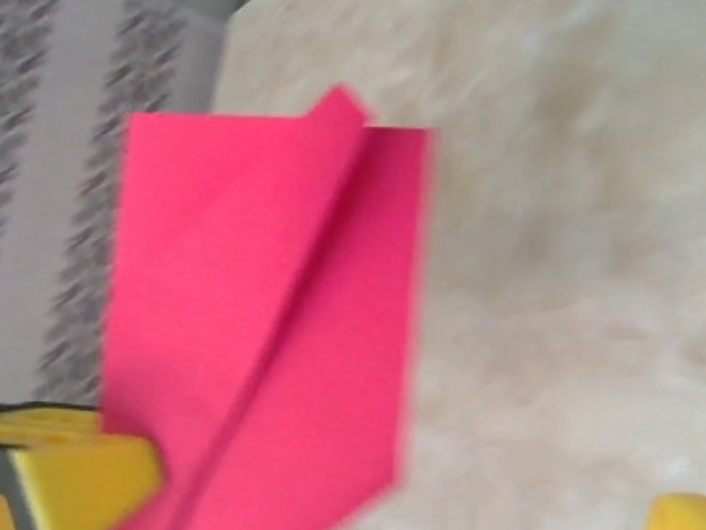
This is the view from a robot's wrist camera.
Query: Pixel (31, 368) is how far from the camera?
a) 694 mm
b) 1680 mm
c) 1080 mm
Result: a
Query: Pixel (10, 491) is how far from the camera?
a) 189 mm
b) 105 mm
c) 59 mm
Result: a
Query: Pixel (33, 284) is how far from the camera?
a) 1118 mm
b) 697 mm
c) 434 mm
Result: b
